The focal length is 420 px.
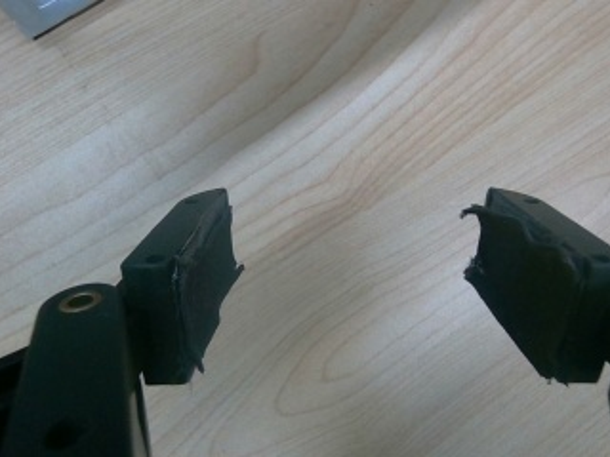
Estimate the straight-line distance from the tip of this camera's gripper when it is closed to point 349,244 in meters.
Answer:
0.06

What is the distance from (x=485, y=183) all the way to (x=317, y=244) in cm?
7.4

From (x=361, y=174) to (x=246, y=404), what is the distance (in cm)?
10.0

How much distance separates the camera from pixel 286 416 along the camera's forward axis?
157mm

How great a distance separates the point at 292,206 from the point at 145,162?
0.06 m

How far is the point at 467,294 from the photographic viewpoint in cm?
16.3

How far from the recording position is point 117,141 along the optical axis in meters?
0.17

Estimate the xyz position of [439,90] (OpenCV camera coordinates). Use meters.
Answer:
(0.057, -0.058, 0.172)

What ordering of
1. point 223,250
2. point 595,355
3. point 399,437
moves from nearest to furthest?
point 595,355 → point 223,250 → point 399,437

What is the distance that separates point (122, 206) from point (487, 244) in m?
0.13

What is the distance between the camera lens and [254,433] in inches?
6.17

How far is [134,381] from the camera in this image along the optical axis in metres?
0.06

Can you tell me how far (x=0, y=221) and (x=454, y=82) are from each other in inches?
7.46

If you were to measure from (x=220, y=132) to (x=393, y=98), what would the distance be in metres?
0.07

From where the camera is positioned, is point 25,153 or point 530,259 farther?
point 25,153

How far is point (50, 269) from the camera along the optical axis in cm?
16.2

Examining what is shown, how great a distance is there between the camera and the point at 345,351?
160 millimetres

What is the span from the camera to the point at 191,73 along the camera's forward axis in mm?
171

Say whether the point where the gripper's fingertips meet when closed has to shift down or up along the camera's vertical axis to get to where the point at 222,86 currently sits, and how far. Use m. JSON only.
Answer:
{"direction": "up", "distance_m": 0.053}

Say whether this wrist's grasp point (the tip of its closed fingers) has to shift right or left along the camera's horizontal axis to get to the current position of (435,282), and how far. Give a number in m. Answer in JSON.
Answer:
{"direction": "right", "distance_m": 0.042}

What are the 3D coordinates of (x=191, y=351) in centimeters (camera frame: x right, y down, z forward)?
(-2.2, 2.4, 8.1)

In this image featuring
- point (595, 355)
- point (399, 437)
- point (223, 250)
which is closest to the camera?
point (595, 355)

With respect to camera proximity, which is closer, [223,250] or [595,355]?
[595,355]

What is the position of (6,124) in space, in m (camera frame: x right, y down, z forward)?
(-0.117, -0.041, 0.168)

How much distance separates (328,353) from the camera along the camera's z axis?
0.525ft

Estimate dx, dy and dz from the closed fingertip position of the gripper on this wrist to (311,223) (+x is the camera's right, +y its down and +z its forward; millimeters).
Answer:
(-8, 3, 58)
